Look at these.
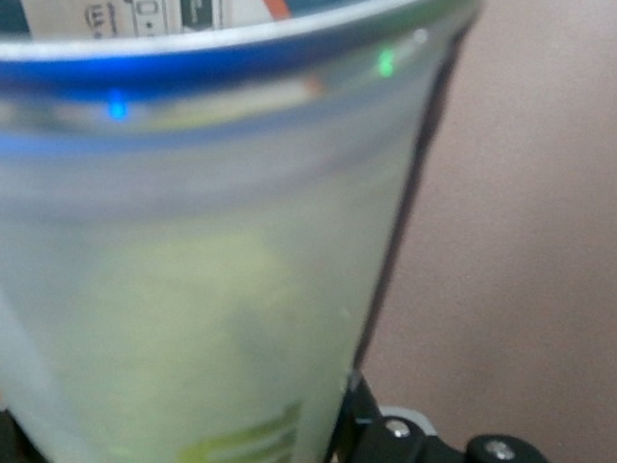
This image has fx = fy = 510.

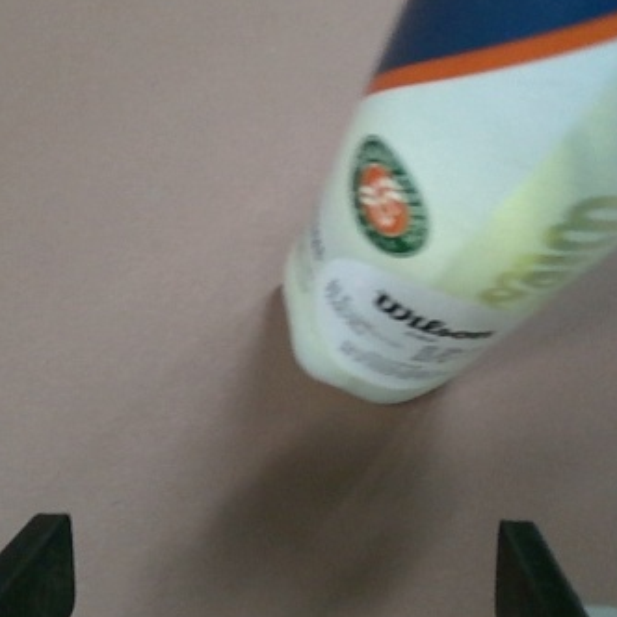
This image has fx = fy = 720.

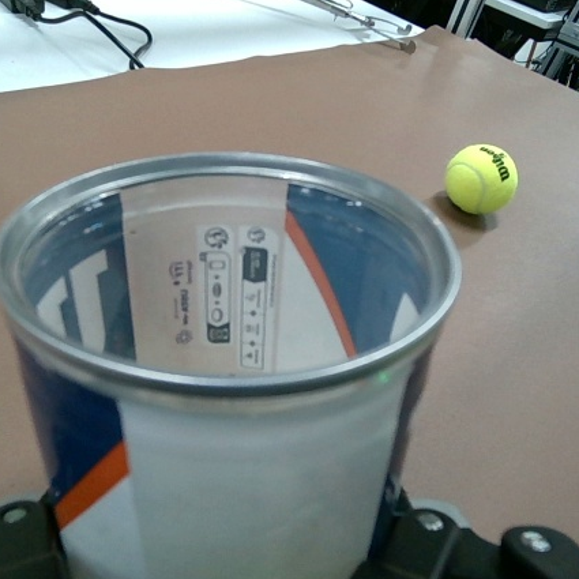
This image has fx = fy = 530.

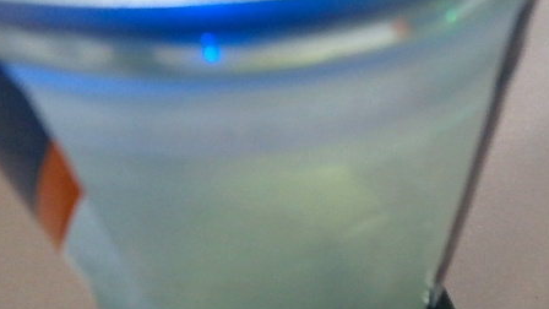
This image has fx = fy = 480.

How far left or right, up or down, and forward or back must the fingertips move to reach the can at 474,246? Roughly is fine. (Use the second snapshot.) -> Right 0.04 metres, up 0.07 metres and back 0.00 metres.
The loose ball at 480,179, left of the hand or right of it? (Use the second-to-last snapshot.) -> Right.
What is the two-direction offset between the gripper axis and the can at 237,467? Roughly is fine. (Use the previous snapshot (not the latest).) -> Right 0.01 metres and up 0.04 metres.
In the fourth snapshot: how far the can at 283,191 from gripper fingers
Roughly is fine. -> 0.09 metres.
